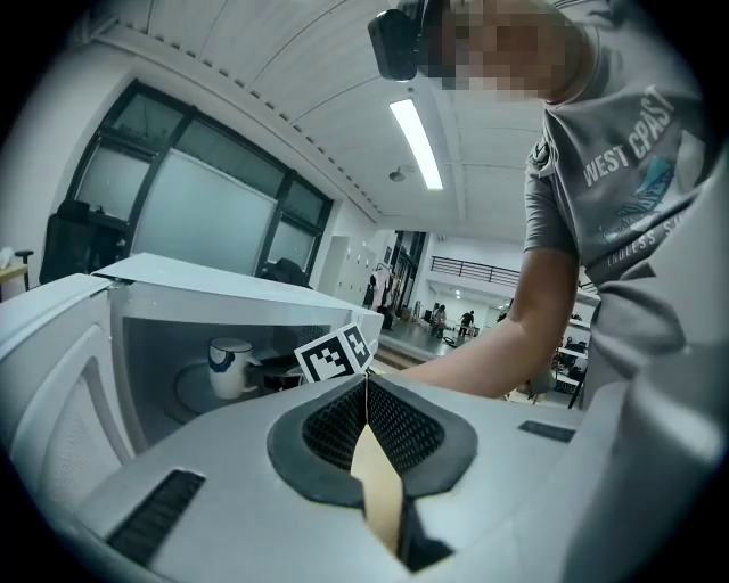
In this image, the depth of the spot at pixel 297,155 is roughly 1.96m.
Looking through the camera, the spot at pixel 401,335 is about 4.05m away.
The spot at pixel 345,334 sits 0.21m from the camera.
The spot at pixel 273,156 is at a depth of 2.01m.
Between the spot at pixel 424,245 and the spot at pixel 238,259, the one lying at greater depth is the spot at pixel 424,245.
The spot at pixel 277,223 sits 2.37m from the camera.
